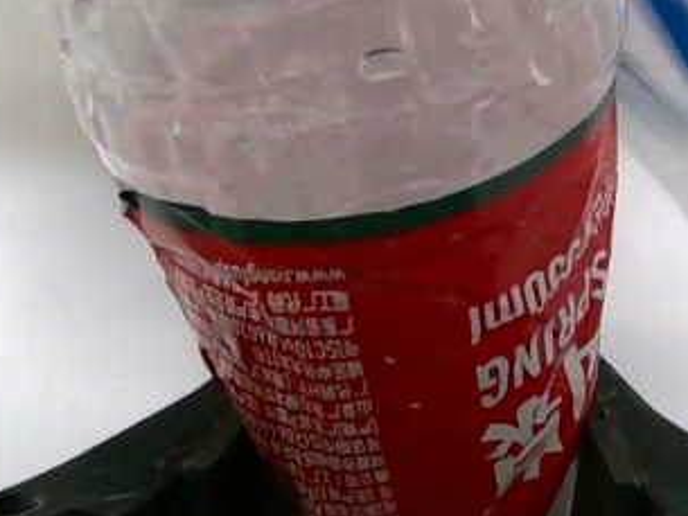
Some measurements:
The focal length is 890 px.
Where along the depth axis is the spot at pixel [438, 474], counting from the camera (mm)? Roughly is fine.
Approx. 90 mm.
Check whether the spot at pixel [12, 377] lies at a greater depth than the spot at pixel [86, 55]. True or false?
True.
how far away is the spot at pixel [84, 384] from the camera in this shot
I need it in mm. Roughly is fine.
Approx. 204 mm.
